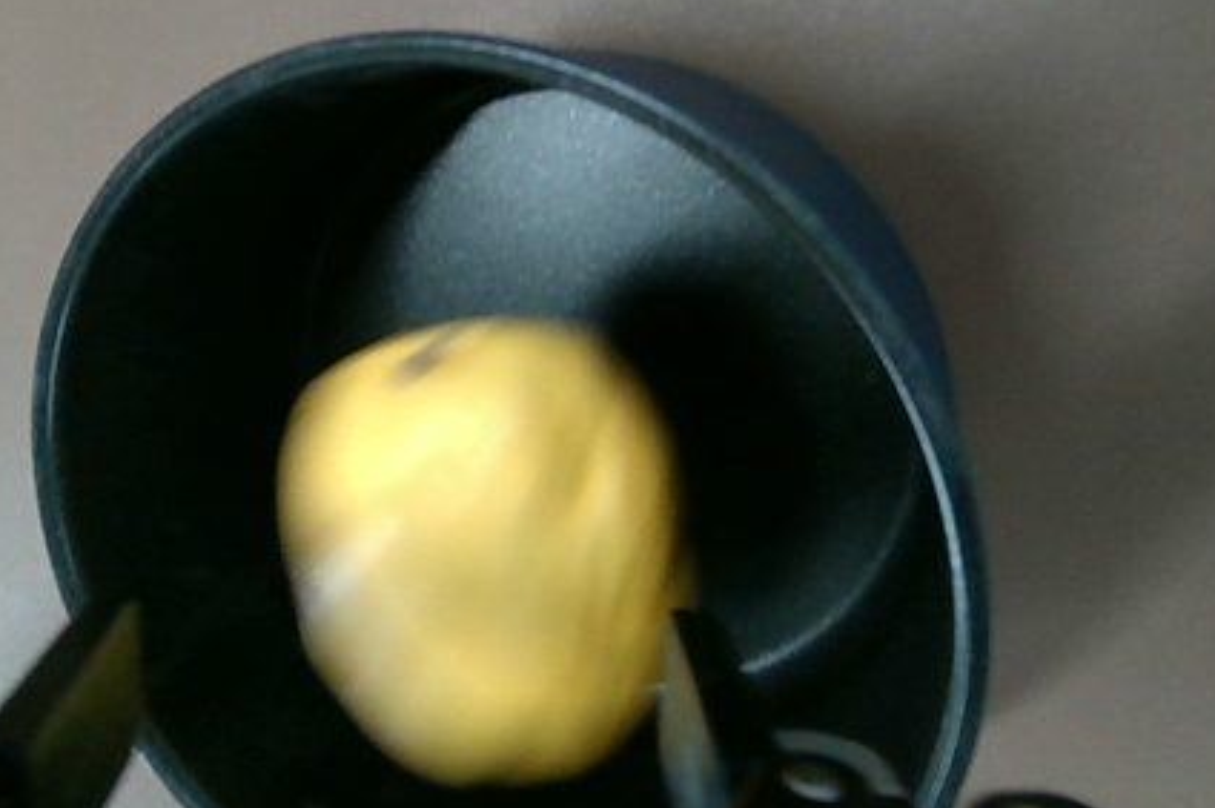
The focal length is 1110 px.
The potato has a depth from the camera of 7 in.
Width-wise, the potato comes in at 3 in.
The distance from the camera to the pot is 8 in.
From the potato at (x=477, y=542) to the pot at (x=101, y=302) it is 3 in.
